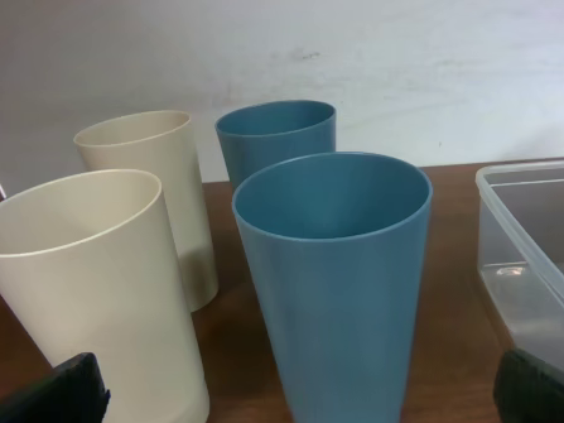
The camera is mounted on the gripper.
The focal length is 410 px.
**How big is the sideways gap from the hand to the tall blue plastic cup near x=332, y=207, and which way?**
right: 1.7 centimeters

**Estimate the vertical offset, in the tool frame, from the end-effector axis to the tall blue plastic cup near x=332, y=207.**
down: 2.3 centimeters

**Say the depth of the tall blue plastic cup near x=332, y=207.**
roughly 24.1 centimeters

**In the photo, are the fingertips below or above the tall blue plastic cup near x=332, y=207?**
below

